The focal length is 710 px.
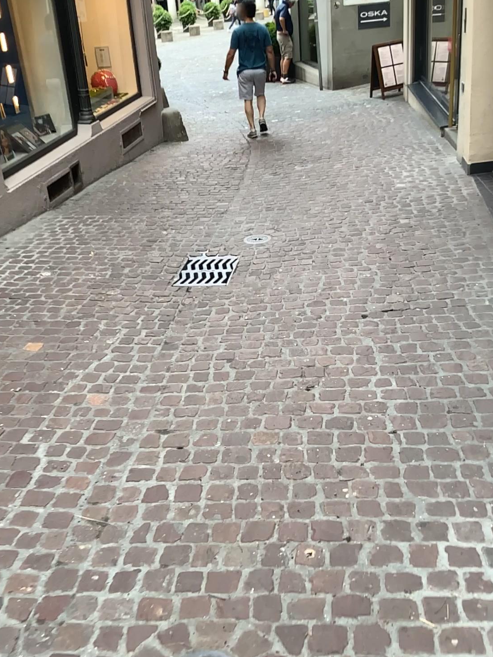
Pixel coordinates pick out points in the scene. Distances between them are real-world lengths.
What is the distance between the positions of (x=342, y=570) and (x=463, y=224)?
3485 mm

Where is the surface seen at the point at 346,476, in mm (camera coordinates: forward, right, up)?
(2520, 346, -515)

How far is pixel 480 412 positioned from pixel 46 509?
1.67 m

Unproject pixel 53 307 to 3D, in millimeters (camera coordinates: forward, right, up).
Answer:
(4201, -1148, 121)

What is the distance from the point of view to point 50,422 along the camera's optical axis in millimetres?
3012

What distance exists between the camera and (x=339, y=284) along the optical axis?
4232 millimetres

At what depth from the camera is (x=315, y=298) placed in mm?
4077

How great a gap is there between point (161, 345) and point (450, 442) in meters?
1.59

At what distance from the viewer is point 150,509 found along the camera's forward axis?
244 cm

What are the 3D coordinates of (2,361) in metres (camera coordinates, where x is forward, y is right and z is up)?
(3.56, -1.23, -0.17)

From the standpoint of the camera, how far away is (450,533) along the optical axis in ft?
7.22

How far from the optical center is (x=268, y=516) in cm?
236

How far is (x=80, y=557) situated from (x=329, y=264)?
9.12ft

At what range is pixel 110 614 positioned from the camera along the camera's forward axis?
2.03m

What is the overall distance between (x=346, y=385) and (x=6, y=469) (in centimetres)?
144

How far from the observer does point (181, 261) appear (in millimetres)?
4880

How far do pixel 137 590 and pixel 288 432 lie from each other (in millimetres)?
933

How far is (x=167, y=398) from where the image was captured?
10.3 ft
